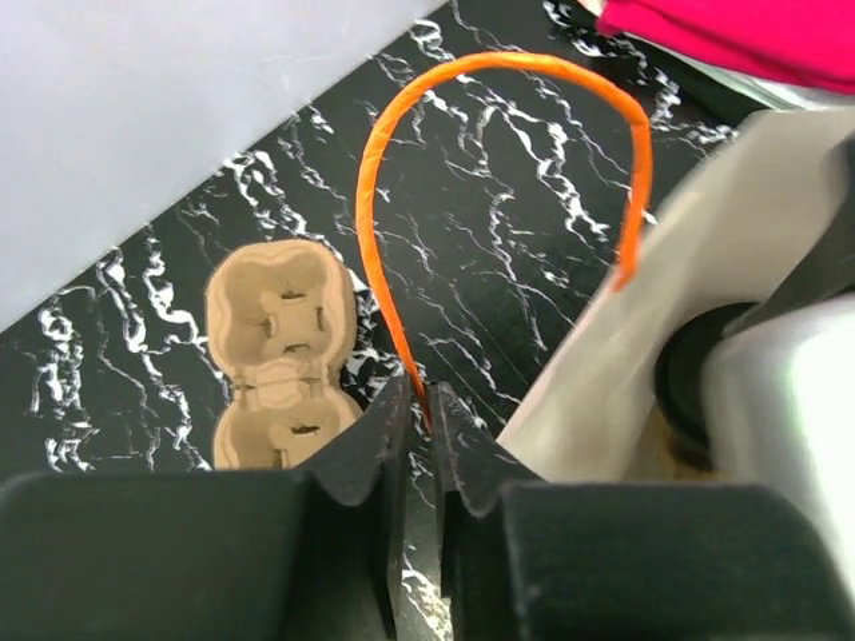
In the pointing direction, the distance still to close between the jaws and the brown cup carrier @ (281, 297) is 0.213 metres.
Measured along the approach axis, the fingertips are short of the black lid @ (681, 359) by 0.085 metres.
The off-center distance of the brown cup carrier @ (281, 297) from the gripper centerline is 0.121 metres left.
